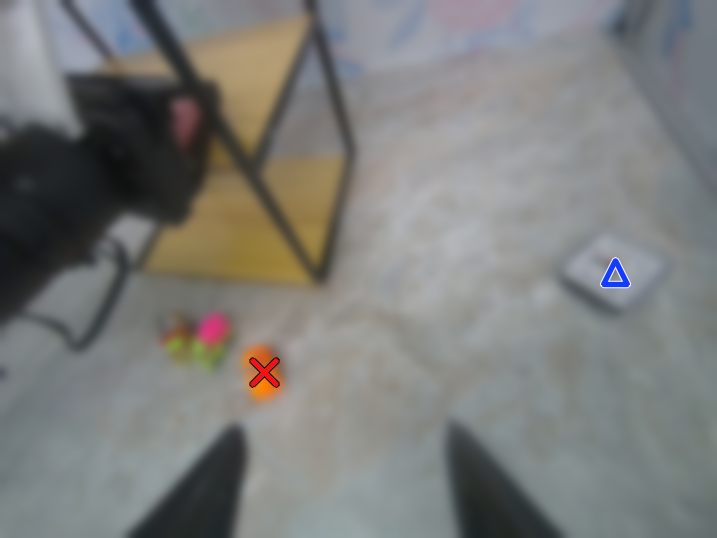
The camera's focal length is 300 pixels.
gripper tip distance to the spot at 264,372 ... 21.9 centimetres
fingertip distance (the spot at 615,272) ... 28.6 centimetres
